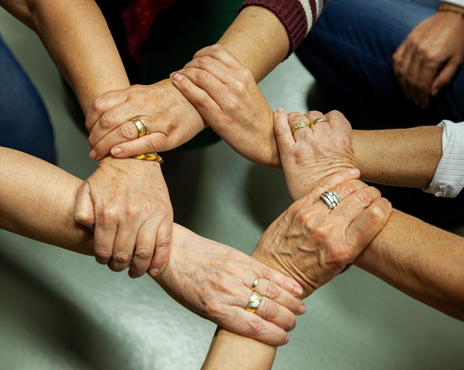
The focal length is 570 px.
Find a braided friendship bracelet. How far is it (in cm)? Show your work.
Position in the image: (148, 157)
Edge pixels: (131, 156), (163, 161)
Apparent span = √((163 - 131)² + (161 - 156)²) = 32 px
Actual span ≈ 3.5 cm
Depth = focal length · actual span / apparent span = 570 · 3.5 / 32 = 62.3 cm
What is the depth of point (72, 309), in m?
0.702
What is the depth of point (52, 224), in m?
0.560
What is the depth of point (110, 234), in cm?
54.3
